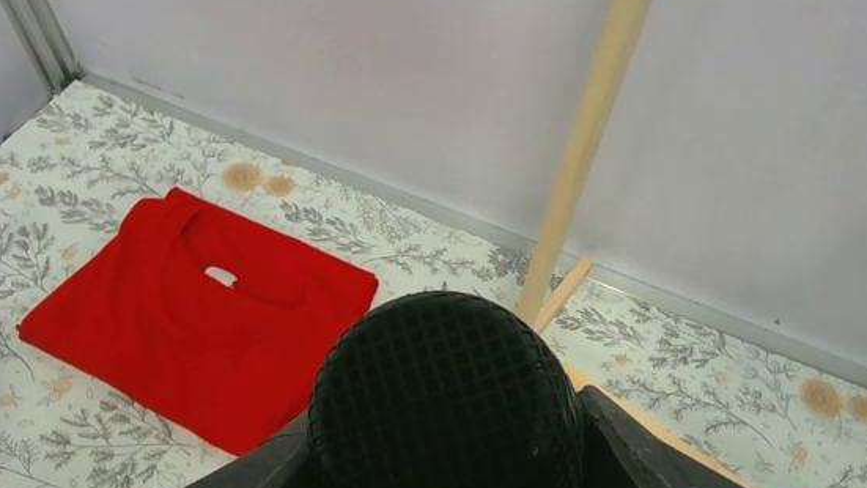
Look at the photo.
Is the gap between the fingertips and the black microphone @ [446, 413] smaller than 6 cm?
yep

